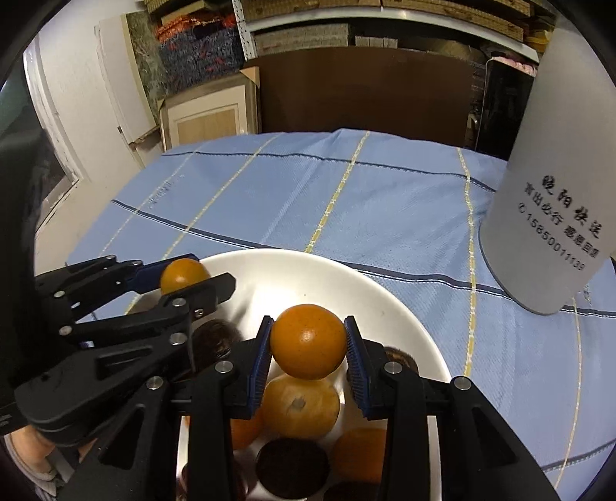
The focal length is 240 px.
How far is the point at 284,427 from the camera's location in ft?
0.344

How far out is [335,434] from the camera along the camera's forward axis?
11.1 centimetres

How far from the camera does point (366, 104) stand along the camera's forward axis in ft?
2.404

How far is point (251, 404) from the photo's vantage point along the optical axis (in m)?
0.063

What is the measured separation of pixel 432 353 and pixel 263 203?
23.4cm

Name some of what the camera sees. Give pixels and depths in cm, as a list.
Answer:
- bowl [308, 270]: 17.5 cm

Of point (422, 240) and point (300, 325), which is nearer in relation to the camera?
point (300, 325)

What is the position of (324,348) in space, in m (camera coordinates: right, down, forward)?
(0.006, 0.036, 0.095)

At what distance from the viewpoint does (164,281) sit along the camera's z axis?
0.128 metres

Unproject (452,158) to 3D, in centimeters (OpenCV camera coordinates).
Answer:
(21.5, -15.6, 28.4)

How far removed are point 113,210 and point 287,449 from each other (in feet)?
1.602

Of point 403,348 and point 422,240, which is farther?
point 422,240

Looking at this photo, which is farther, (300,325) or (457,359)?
(457,359)

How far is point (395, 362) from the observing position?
0.079 meters

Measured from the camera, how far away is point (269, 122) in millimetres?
899

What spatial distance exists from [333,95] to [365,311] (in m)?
0.890

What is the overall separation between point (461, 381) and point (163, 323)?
118 millimetres

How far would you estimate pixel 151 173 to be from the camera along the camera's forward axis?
1.303 feet
